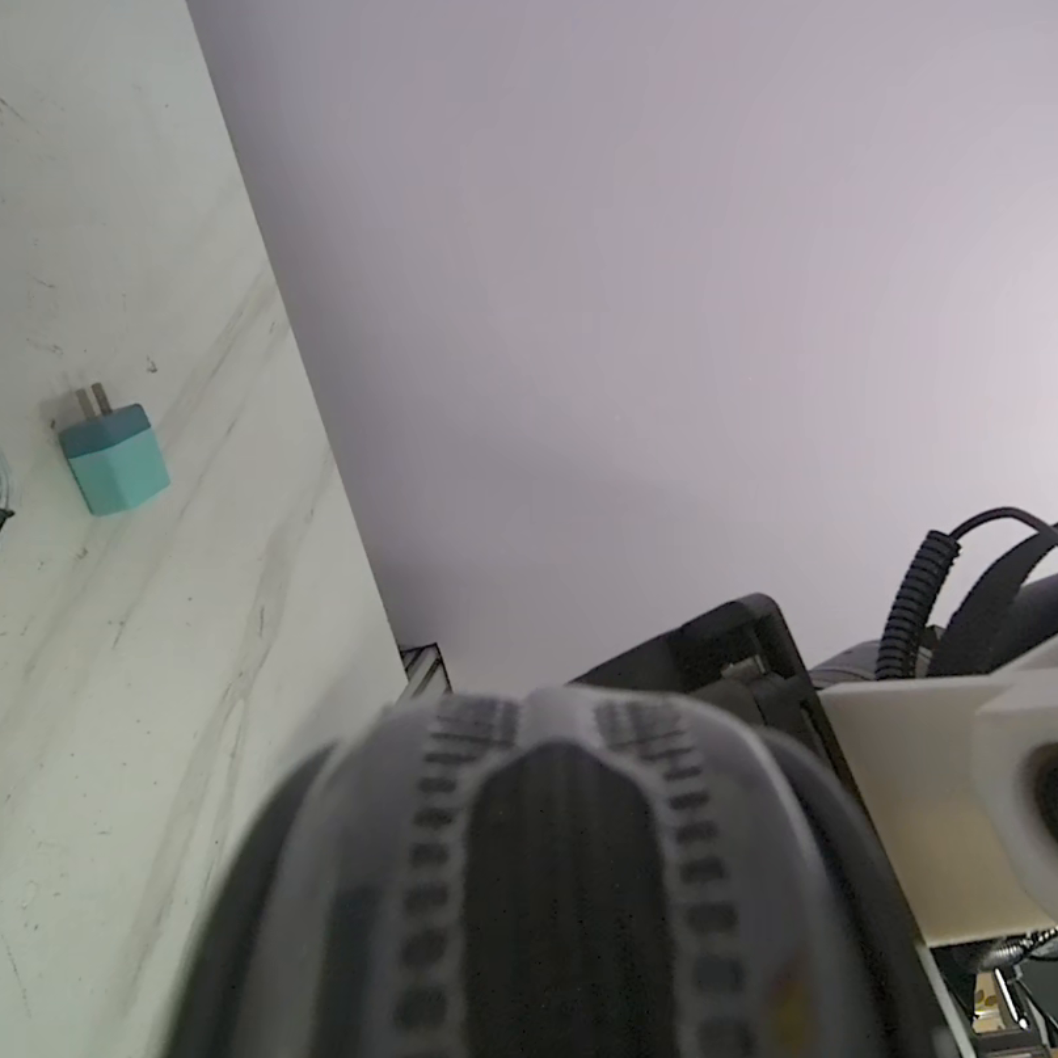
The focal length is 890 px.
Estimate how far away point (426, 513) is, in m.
0.829
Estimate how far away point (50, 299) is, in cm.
47.5
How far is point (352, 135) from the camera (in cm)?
75.6
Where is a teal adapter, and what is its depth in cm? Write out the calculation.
Pixel: (116, 460)
Edges: (87, 392), (135, 506)
Size in the image = √((135 − 87)² + (506 − 392)²) = 124 px
Real size ≈ 7.0 cm
Depth = focal length × real size / size in the image = 890 × 7.0 / 124 = 50.2 cm
